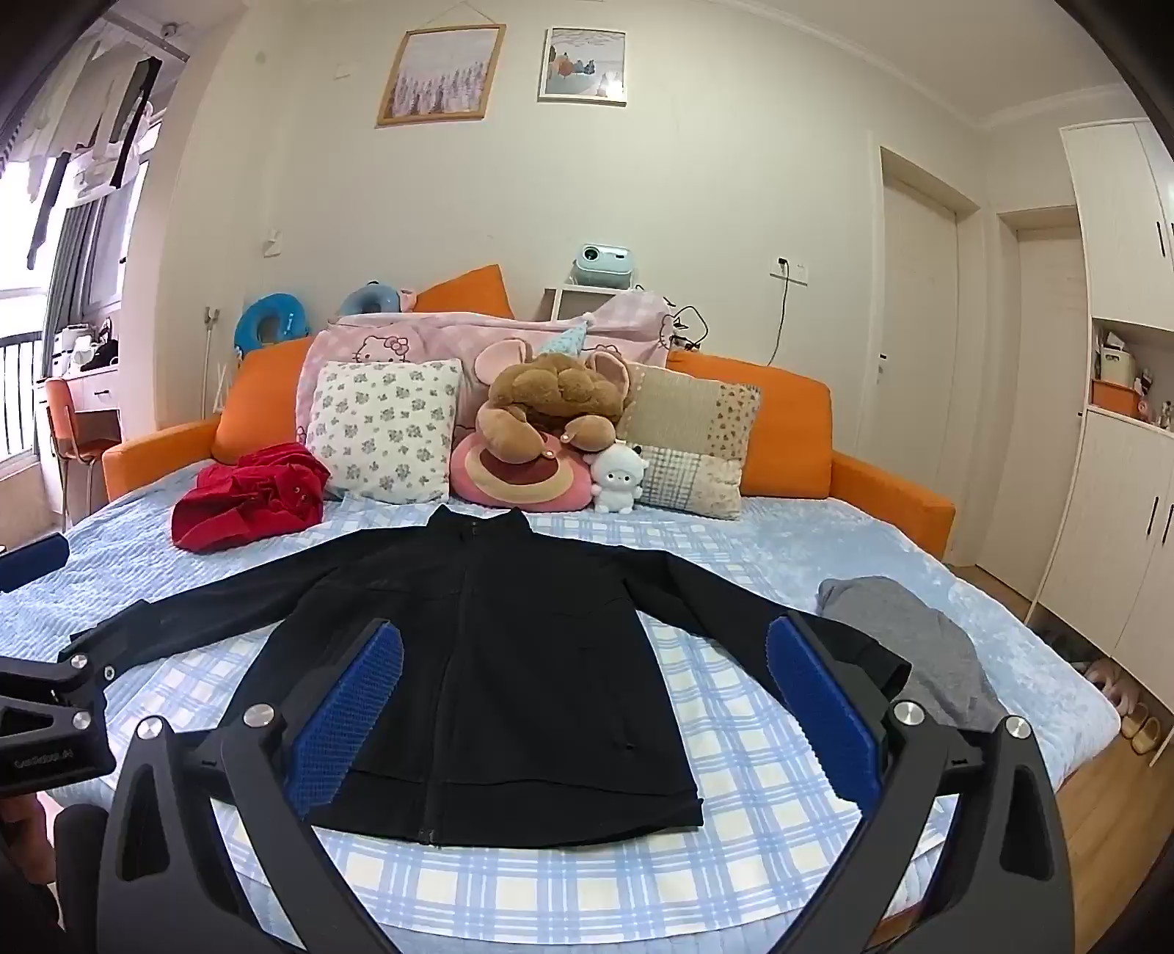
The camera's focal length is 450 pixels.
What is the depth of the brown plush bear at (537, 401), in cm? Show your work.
True size ≈ 33.5 cm
Edge pixels: (486, 401), (624, 401)
Apparent size = 624 - 486 = 138 px
Depth = focal length × true size / apparent size = 450 × 33.5 / 138 = 109.2 cm
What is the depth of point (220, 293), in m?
1.23
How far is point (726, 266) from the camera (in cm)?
143.3
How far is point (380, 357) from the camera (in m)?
1.14
